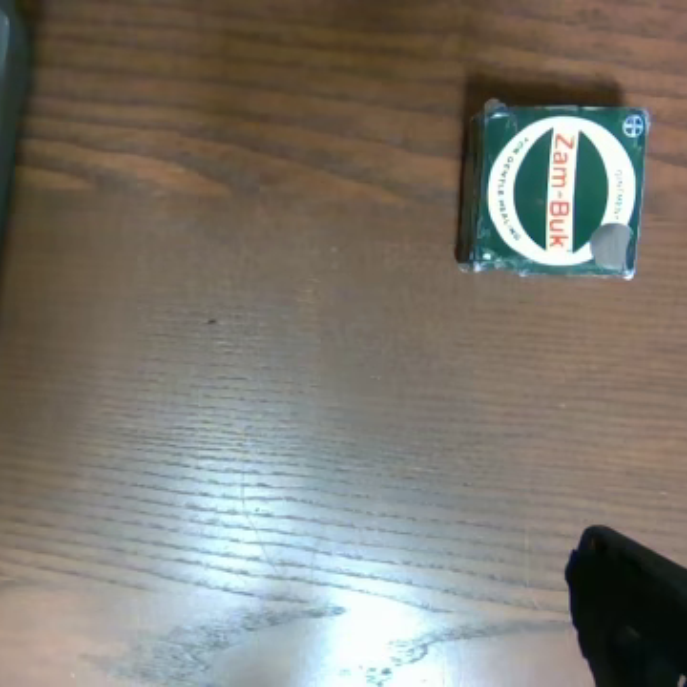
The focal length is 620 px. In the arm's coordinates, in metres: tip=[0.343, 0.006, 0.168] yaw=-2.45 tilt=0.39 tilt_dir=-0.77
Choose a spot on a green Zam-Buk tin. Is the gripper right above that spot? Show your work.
Green Zam-Buk tin: pixel (556, 187)
Where the gripper would land: (280, 393)
Gap right in the image ≈ 0.104 m
Gap up in the image ≈ 0.084 m
Image right, in the arm's axes = (cos(yaw), sin(yaw)) = (cos(-2.45), sin(-2.45)) = (-0.770, -0.638)
Image up, in the arm's axes = (-sin(yaw), cos(yaw)) = (0.638, -0.770)
Move = gap right * image right + gap up * image up = 0.104 * (-0.770, -0.638) + 0.084 * (0.638, -0.770) = (-0.026, -0.131) m
New position = tip + move = (0.343, 0.006) + (-0.026, -0.131) = (0.317, -0.125) m
Length of the move = sqrt((-0.026)^2 + (-0.131)^2) = 0.134 m
Lined up (within 0.02 m)? 0.134 >= 0.02, so no
